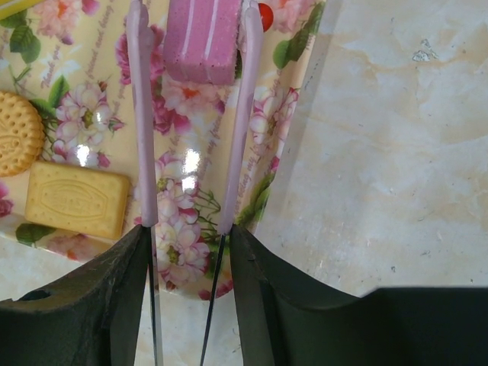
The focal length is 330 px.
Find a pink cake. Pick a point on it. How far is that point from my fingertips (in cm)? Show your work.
Where the fingertips would meet: at (191, 230), depth ≈ 14.9 cm
Pink cake: at (203, 19), depth ≈ 15.0 cm
Forward = object depth − fingertip depth = 15.0 − 14.9 = 0.1 cm
Right of the fingertips ≈ 0.5 cm
Down from the fingertips ≈ -9.6 cm
Total distance = √(forward² + right² + down²) = √(0.1² + 0.5² + (-9.6)²) = 9.6 cm
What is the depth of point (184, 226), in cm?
18.0
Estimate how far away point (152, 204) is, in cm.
14.9
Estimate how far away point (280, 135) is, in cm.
16.1
